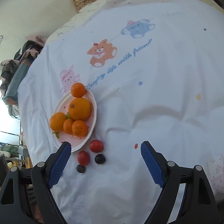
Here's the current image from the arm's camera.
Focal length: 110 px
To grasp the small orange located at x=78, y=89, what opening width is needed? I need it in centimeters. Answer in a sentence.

The width of the small orange located at x=78, y=89 is 4 cm.

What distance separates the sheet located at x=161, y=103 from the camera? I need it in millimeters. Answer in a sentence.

The sheet located at x=161, y=103 has a depth from the camera of 186 mm.

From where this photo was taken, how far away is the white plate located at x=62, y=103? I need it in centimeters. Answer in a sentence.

The camera is separated from the white plate located at x=62, y=103 by 35 cm.

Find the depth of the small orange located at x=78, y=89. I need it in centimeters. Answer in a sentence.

The depth of the small orange located at x=78, y=89 is 27 cm.

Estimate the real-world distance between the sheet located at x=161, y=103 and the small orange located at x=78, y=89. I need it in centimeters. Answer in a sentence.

A straight line from the sheet located at x=161, y=103 to the small orange located at x=78, y=89 would be 21 cm long.

